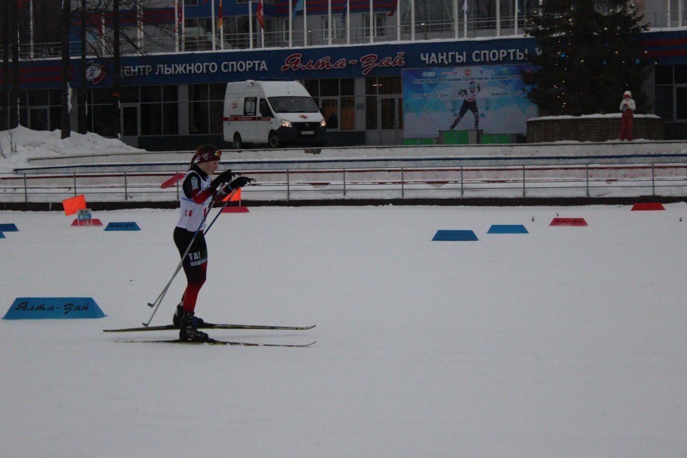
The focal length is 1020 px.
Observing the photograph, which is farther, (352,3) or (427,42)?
(352,3)

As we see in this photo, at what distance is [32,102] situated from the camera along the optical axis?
183 ft

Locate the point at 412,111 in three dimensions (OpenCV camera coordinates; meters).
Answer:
(3.16, -5.39, 46.71)

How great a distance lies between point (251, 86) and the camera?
40.4m

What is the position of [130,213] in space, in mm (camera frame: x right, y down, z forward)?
(-5855, -434, 28110)

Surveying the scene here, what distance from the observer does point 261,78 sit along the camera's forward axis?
162ft

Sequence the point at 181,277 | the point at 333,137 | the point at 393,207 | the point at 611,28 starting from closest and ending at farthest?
the point at 181,277 → the point at 393,207 → the point at 611,28 → the point at 333,137

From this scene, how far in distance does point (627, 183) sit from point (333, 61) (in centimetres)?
2393

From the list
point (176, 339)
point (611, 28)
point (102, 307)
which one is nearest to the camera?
point (176, 339)

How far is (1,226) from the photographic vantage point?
72.7 ft

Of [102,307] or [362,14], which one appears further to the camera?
[362,14]

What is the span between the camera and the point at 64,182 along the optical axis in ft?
107

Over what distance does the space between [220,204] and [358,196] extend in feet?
12.6

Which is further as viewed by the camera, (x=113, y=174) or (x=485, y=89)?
(x=485, y=89)

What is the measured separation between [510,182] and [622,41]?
15273 mm

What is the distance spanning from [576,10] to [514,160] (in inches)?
538

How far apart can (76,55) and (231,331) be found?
4968 centimetres

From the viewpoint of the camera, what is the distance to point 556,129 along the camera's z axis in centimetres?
3807

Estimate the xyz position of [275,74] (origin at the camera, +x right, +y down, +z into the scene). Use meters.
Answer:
(-3.33, -7.51, 49.69)

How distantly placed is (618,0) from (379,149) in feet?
40.4

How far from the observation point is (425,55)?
1843 inches

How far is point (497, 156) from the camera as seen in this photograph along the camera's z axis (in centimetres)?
3320

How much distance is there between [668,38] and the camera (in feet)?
143
